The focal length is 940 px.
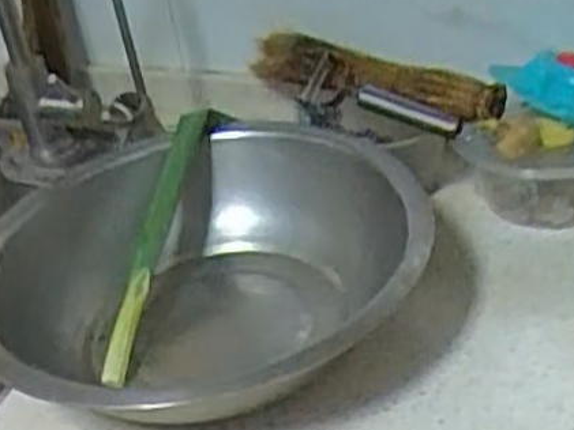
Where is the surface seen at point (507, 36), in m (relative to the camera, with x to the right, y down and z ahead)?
(0.210, -0.171, 0.884)

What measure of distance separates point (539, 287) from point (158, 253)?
0.308 m

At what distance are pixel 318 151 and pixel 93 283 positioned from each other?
0.714 ft

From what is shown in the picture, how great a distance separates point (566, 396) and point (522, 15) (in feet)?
1.229

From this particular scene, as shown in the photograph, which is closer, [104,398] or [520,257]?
[104,398]

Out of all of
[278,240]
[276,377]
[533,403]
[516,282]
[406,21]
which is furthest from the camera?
[406,21]

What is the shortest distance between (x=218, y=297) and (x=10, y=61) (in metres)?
0.475

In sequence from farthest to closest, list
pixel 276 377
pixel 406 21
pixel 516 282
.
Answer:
pixel 406 21 > pixel 516 282 > pixel 276 377

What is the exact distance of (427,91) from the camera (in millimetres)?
741

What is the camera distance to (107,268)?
0.752 m

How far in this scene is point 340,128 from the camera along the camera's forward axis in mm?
816

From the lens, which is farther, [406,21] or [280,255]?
[406,21]

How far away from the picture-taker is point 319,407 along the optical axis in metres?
0.659

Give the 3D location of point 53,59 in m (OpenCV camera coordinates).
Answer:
(-0.285, -0.191, 1.167)

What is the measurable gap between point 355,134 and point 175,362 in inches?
9.53

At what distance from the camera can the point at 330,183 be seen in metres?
0.790

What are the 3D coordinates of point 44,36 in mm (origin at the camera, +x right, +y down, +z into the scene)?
(-304, -225, 1198)

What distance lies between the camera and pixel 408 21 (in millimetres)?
896

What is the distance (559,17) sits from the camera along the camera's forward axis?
2.814 feet

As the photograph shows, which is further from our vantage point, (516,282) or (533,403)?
(516,282)

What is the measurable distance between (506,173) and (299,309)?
0.199 m

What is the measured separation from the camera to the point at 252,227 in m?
0.814

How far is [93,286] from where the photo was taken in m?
0.755
